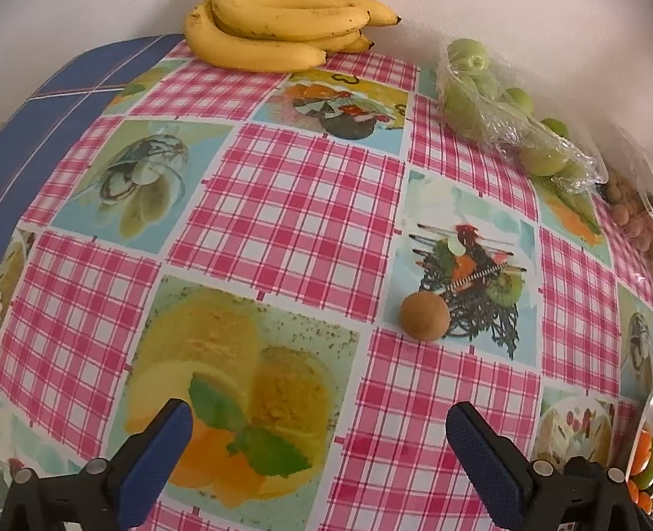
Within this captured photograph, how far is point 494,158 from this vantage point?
9.35 inches

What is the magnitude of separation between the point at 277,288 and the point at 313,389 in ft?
0.182

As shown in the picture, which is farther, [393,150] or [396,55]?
[396,55]

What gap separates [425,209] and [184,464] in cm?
20.6

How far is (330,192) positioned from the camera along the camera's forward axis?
7.49 inches

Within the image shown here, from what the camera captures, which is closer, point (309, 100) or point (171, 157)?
point (171, 157)

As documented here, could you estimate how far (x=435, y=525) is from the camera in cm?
11.2

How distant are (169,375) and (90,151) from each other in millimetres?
210

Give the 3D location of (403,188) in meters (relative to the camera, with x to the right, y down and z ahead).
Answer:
(0.052, -0.053, 0.200)

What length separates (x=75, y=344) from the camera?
0.130 metres

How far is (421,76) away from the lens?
11.43 inches

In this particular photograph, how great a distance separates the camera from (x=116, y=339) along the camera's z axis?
0.136m

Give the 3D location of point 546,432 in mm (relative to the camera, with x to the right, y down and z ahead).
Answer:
(147, 102, 139)

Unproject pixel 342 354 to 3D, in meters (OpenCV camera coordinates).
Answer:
(0.008, 0.044, 0.149)

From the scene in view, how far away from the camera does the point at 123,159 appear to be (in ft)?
0.622

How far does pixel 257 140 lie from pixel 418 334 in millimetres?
167

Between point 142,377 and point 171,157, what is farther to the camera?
point 171,157

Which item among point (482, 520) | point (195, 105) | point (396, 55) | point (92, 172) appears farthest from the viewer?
point (396, 55)

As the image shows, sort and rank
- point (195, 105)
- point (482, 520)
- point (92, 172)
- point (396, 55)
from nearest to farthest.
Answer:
point (482, 520)
point (92, 172)
point (195, 105)
point (396, 55)

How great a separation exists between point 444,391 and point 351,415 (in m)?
0.053

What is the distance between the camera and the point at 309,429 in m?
0.131

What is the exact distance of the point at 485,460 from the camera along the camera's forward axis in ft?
0.227

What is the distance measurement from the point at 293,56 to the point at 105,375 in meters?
0.288
